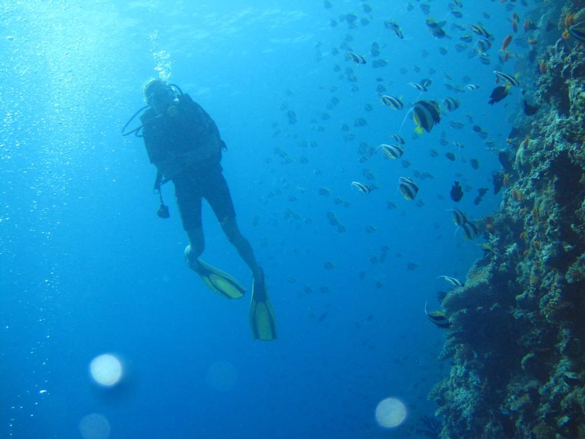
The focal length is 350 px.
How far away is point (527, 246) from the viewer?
673 centimetres

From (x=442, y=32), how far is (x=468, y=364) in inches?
289

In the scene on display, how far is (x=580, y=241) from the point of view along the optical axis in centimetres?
495

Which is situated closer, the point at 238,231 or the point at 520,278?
the point at 520,278

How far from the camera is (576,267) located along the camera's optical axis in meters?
4.80

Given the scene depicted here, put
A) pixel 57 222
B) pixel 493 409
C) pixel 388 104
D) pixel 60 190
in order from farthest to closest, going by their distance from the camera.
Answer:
pixel 57 222 → pixel 60 190 → pixel 388 104 → pixel 493 409

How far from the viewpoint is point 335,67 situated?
19031mm

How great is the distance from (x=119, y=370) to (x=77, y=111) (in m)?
40.5

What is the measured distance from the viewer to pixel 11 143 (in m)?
36.8

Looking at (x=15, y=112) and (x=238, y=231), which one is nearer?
(x=238, y=231)

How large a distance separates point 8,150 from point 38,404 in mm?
39941

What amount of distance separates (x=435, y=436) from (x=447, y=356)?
381cm

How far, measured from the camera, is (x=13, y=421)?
147ft

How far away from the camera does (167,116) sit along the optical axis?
6645 millimetres

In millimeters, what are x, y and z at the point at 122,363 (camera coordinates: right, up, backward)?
(-29338, -24801, -60312)

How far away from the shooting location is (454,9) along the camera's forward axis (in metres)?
11.4

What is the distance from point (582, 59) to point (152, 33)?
2518cm

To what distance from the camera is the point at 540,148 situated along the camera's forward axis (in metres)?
6.47

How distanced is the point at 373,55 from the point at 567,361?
10590 millimetres

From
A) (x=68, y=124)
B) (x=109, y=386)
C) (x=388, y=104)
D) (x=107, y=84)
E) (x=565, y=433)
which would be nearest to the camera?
(x=565, y=433)

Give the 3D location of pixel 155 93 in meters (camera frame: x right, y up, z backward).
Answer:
(-2.53, 2.33, -6.47)

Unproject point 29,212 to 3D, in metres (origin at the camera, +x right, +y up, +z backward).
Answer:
(-45.03, 1.23, -59.94)

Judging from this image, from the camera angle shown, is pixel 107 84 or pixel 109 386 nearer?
pixel 107 84
